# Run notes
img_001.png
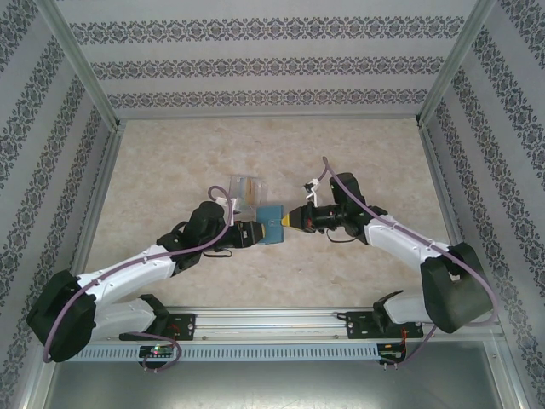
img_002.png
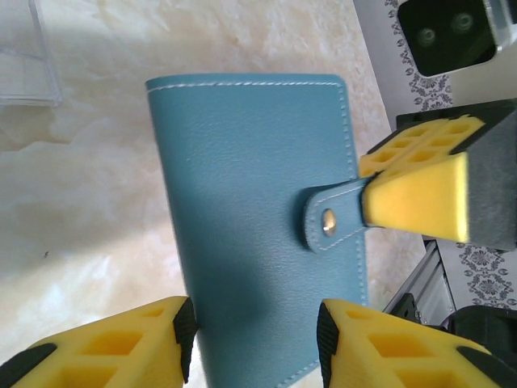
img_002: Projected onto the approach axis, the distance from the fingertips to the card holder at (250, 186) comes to 22 millimetres.
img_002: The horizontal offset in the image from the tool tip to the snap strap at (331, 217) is 27 millimetres right.
